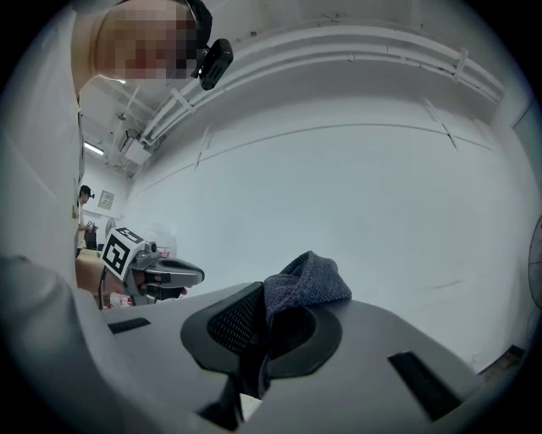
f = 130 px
### Which one is more in the foreground, the surface at (188, 154) or the surface at (237, 268)?
surface at (237, 268)

### The surface at (279, 251) is how far from the camera, in inches? Just the number.
28.3

### Depth reading at the surface at (280, 197), in inches? Just the number.
31.3

